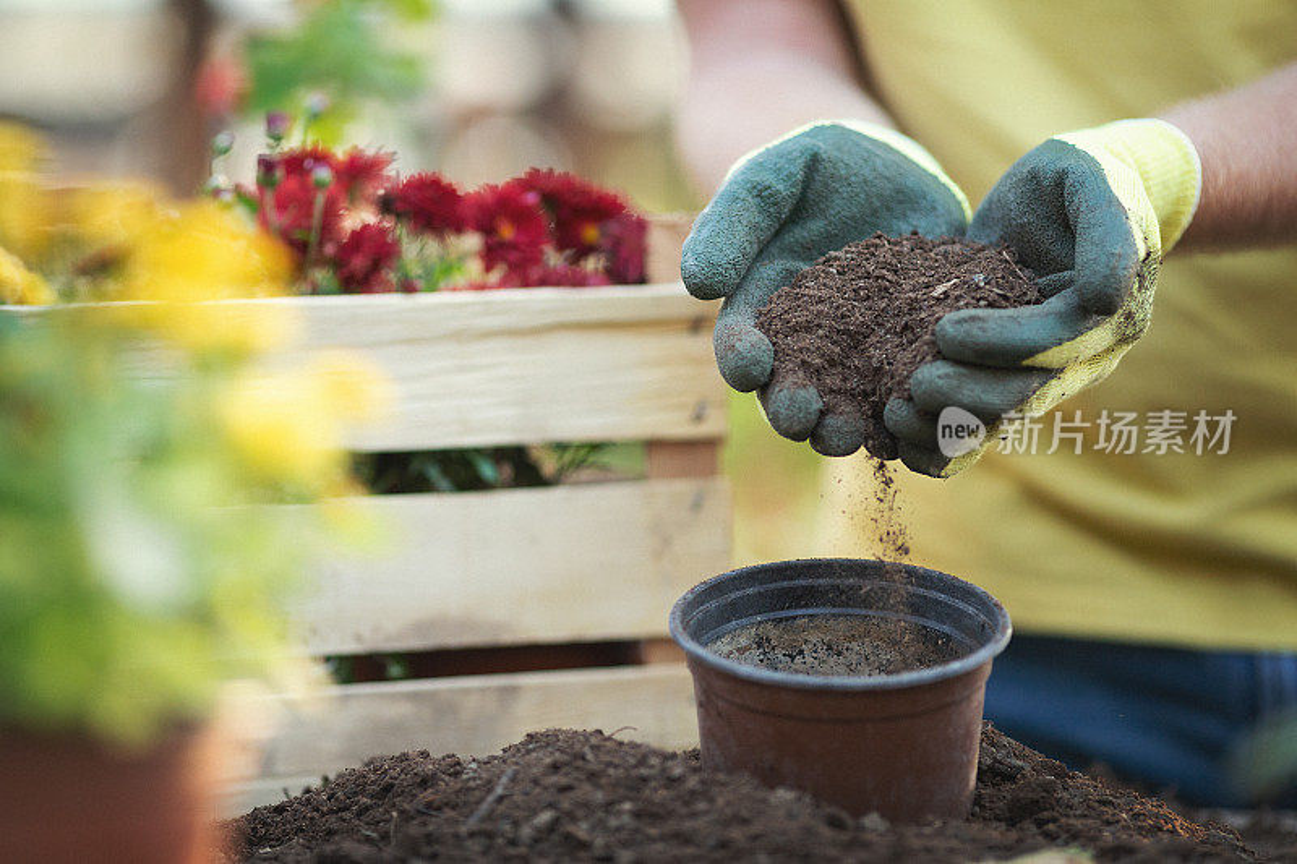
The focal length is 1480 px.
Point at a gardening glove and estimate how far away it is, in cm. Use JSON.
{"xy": [1078, 273], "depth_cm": 56.7}
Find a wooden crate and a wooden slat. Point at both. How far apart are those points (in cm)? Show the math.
Wooden crate: pixel (516, 530), depth ≈ 76.0 cm
Wooden slat: pixel (467, 718), depth ≈ 75.5 cm
Offset across the image ≈ 9.9 cm
Depth offset = 76.0 - 75.5 = 0.5 cm
Total distance = √(offset across the image² + depth offset²) = √(9.9² + 0.5²) = 9.9 cm
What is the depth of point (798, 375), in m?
0.609
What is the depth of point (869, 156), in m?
0.694
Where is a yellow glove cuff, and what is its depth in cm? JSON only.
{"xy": [1150, 169], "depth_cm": 65.1}
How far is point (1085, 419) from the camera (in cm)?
81.8
